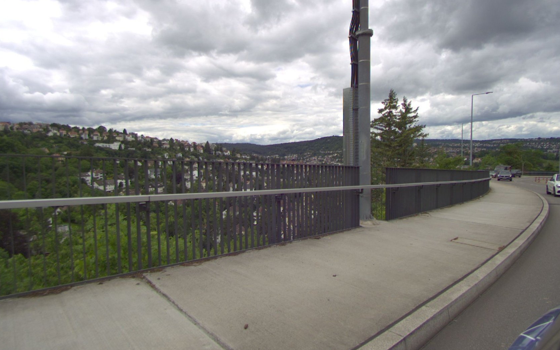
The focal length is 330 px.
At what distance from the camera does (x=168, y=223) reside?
11.5 m

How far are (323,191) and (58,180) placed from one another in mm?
4252

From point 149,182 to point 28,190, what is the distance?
1.19 metres

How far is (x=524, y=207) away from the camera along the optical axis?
12382 millimetres

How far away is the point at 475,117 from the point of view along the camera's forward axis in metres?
40.9

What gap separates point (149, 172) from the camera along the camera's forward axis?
12.5 feet

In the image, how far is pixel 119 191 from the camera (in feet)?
11.8

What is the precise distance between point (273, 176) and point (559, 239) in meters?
6.98

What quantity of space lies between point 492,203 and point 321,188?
1074 cm

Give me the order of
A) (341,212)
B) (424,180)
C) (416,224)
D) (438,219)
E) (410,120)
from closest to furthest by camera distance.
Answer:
(341,212)
(416,224)
(438,219)
(424,180)
(410,120)

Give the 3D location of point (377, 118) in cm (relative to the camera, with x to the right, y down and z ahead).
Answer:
(956, -531, 3280)

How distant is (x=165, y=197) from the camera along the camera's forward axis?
12.6 ft

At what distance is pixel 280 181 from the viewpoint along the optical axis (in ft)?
18.5

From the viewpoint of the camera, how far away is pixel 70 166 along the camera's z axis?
3205 mm

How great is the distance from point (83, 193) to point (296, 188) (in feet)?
10.3

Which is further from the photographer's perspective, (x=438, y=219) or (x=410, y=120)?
(x=410, y=120)

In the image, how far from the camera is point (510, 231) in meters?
7.54

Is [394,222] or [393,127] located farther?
[393,127]

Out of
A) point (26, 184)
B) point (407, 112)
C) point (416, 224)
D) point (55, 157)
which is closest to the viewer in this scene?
point (26, 184)

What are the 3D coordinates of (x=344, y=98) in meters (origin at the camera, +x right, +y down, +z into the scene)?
(1.53, -1.75, 7.93)

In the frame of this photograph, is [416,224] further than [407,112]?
No

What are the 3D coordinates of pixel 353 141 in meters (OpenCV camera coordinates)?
(1.74, -0.75, 7.88)

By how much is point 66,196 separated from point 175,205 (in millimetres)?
1311
